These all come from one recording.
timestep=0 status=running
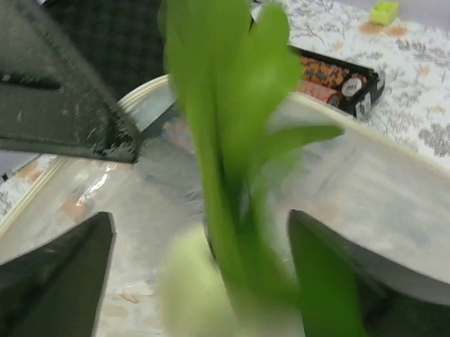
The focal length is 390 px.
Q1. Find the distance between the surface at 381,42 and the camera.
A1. 0.608m.

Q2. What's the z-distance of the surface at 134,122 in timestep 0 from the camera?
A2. 0.135m.

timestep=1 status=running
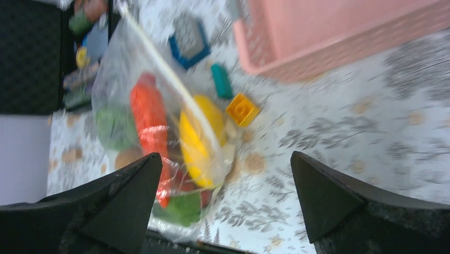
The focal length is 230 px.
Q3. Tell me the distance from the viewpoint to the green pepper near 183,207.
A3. 0.264m.

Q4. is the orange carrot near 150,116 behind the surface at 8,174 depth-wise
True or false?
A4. False.

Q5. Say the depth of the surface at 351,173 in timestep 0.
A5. 0.463m.

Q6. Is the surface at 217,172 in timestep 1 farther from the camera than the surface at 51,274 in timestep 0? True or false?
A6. True.

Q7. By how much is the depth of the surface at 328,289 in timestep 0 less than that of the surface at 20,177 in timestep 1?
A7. 0.566m.

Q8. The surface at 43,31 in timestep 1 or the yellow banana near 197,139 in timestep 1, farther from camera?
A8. The surface at 43,31 in timestep 1.

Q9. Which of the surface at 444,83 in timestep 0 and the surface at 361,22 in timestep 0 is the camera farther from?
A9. The surface at 361,22 in timestep 0.

